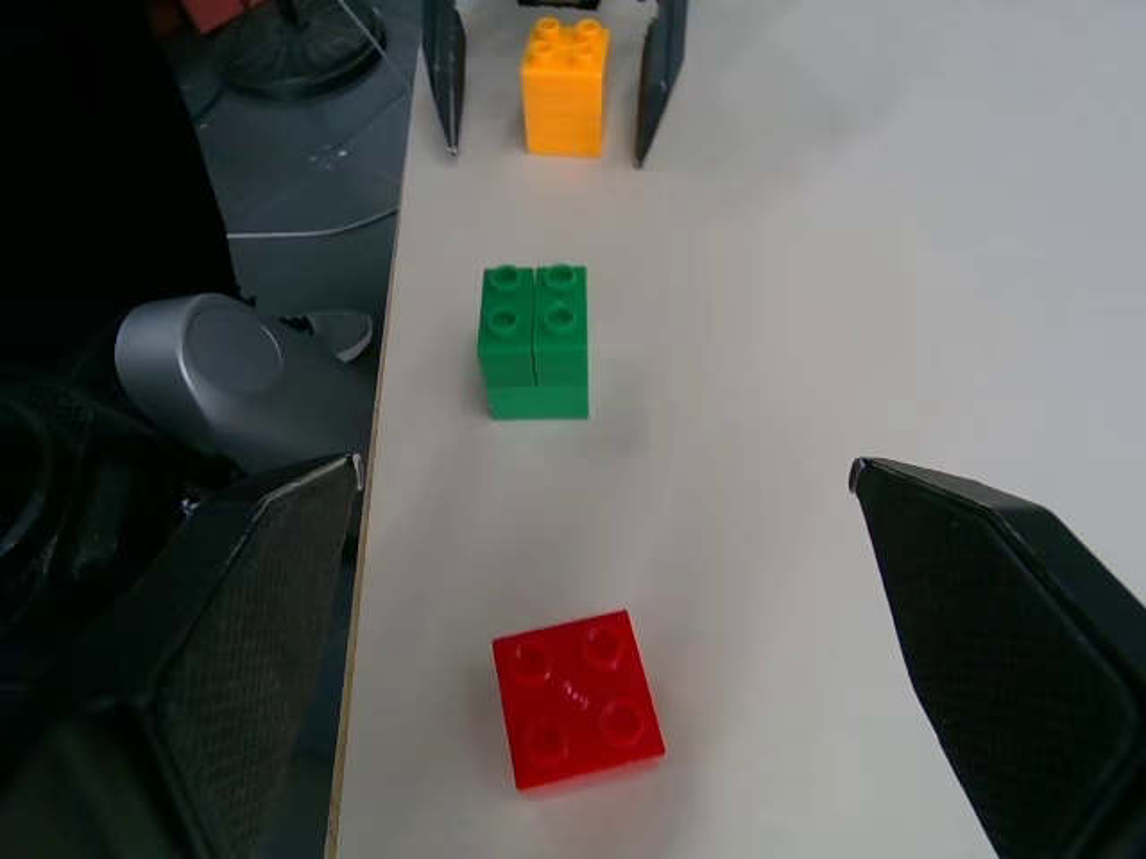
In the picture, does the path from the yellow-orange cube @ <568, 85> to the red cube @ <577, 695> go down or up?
down
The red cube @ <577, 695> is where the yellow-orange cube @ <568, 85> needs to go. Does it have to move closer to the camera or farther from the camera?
closer
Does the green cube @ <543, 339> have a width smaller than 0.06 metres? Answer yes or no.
yes
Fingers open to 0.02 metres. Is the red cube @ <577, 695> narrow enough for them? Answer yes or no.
no
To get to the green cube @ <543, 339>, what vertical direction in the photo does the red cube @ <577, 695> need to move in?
up
